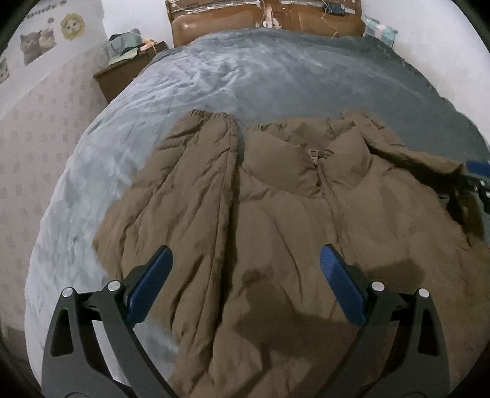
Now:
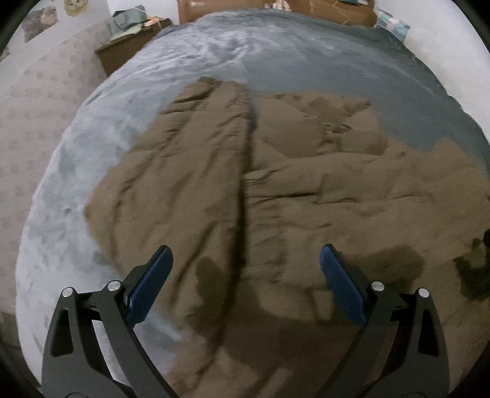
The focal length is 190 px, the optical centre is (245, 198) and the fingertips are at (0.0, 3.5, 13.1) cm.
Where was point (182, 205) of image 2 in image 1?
[176, 240]
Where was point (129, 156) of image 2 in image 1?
[129, 192]
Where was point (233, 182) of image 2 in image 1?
[221, 217]
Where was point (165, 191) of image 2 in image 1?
[163, 227]
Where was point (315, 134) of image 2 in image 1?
[297, 163]
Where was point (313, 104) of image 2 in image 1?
[297, 132]
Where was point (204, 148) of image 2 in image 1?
[195, 185]
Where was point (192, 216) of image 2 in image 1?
[185, 250]
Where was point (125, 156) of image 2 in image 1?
[126, 191]
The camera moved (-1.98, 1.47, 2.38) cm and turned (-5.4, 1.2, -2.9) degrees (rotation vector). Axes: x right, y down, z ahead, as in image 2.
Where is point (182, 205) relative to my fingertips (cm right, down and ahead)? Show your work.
In image 1: (176, 240)
Lens distortion: too large to triangulate
Depth ≈ 15.2 cm
Right of the camera ≈ -5.3 cm
Down from the camera ≈ 0.5 cm
From the fingertips = (right, down, depth) − fingertips = (-5.3, 0.5, 15.2) − (0.0, 3.5, 13.1) = (-5.3, -3.0, 2.1) cm
Would closing now pinch that exact spot? no
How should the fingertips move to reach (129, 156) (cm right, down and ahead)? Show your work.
In image 1: (129, 192)
Lens distortion: too large to triangulate
Depth ≈ 19.0 cm
Right of the camera ≈ -13.8 cm
Down from the camera ≈ -5.0 cm
From the fingertips = (right, down, depth) − fingertips = (-13.8, -5.0, 19.0) − (0.0, 3.5, 13.1) = (-13.8, -8.5, 5.9) cm
Would closing now pinch that exact spot? no
